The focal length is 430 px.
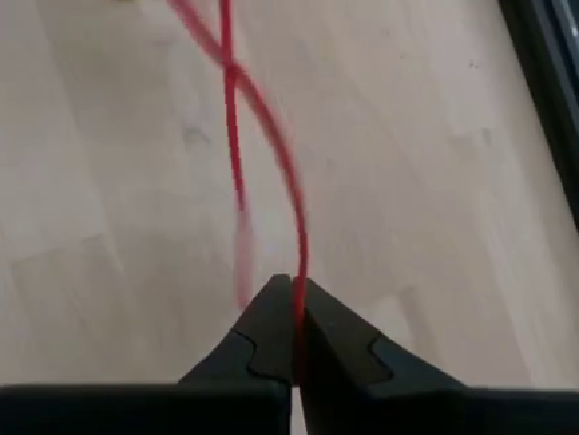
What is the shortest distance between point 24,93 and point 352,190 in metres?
0.170

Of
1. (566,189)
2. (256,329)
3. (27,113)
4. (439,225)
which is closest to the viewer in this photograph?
(256,329)

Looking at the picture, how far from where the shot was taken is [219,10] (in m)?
0.223

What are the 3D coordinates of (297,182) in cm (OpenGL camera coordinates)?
(0.4, 1.8, -22.8)

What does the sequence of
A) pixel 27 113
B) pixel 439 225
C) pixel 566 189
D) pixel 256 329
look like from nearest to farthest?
pixel 256 329, pixel 27 113, pixel 439 225, pixel 566 189

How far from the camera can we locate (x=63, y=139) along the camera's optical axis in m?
0.198

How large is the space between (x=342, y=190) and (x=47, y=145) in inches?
5.88

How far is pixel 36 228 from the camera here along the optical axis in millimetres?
192

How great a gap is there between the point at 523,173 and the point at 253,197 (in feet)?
0.536

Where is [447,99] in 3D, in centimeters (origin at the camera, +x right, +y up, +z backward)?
(9.0, 6.7, -25.7)

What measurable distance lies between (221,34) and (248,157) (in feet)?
0.216

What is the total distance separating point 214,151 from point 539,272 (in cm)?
20.0

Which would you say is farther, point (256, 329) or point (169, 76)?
point (169, 76)

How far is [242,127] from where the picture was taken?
22.3 centimetres

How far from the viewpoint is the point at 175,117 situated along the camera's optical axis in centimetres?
21.4

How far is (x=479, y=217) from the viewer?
25.6cm

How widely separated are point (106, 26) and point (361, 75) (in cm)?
13.6

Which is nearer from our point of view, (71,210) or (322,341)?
(322,341)

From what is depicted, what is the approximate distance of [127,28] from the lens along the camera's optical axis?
211mm

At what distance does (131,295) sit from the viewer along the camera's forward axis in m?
0.202

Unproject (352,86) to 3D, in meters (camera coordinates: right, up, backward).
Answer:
(0.034, 0.072, -0.241)

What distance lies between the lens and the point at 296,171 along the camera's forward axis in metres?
0.229

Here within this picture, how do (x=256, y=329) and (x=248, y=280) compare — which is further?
(x=248, y=280)
